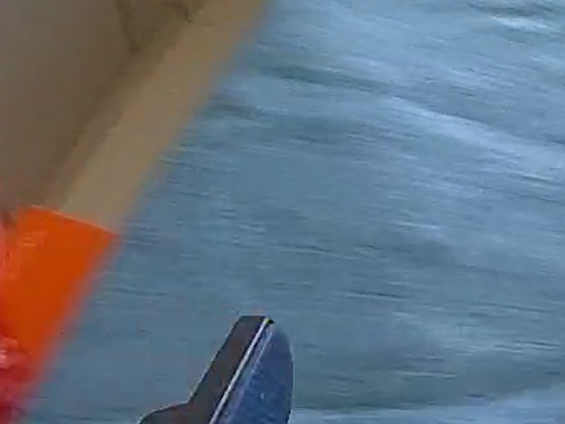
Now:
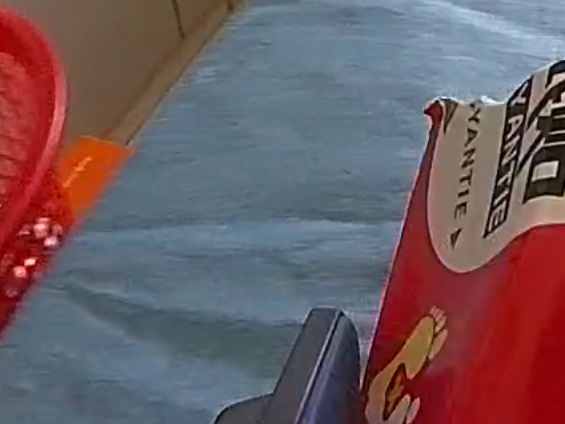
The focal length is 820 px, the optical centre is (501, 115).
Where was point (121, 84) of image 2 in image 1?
[74, 105]
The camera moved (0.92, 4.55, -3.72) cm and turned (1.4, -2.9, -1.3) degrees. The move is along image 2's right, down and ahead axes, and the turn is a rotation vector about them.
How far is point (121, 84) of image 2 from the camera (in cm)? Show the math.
Match in image 1: (74, 105)
Lens distortion: too large to triangulate
Depth ≈ 117.2 cm
